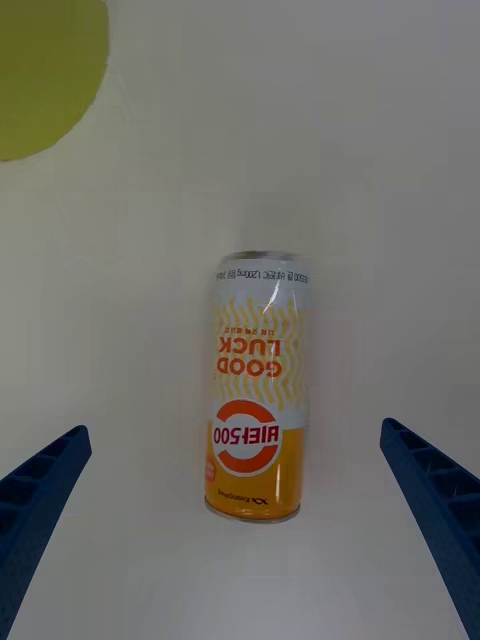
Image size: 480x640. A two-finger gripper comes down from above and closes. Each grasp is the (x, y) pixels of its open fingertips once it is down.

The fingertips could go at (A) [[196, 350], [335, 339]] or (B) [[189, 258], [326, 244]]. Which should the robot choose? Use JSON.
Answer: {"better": "A", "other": "slips"}

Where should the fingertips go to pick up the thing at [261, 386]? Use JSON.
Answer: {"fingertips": [[199, 374], [329, 384]]}

